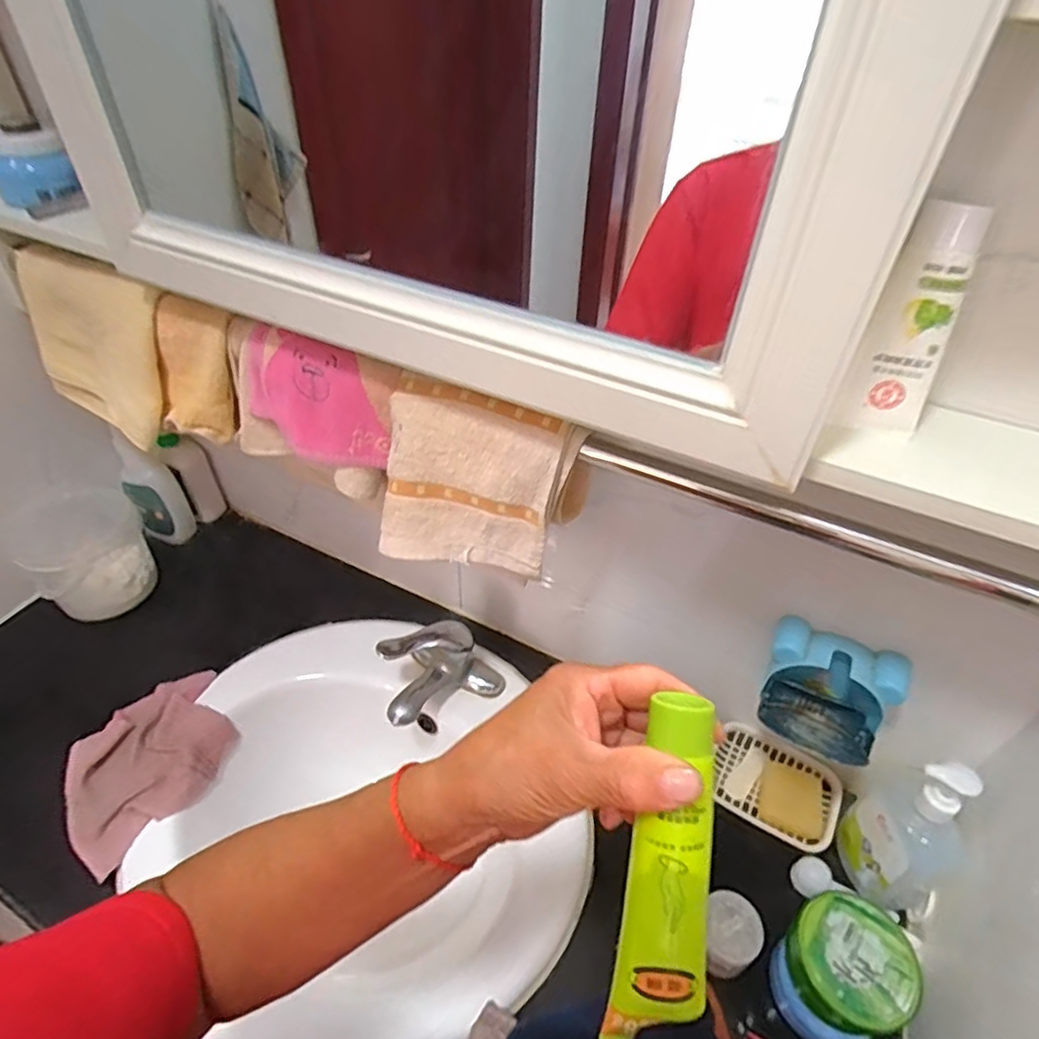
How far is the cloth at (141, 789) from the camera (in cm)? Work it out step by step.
Opposite edges: (72, 849), (226, 716)
Real size: about 23.0 cm
Apparent size = sqrt((226 - 72)^2 + (849 - 716)^2) = 203 px
Focal length: about 620 px
Depth = focal length * real size / apparent size = 620 * 23.0 / 203 = 70.2 cm
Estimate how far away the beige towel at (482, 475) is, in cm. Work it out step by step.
Opposite edges: (386, 463), (584, 495)
Real size: about 16.5 cm
Apparent size = sqrt((584 - 386)^2 + (495 - 463)^2) = 201 px
Depth = focal length * real size / apparent size = 620 * 16.5 / 201 = 50.9 cm
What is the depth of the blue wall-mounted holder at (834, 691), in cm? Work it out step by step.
Opposite edges: (770, 651), (905, 700)
Real size: about 13.5 cm
Apparent size = sqrt((905 - 770)^2 + (700 - 651)^2) = 144 px
Depth = focal length * real size / apparent size = 620 * 13.5 / 144 = 58.1 cm
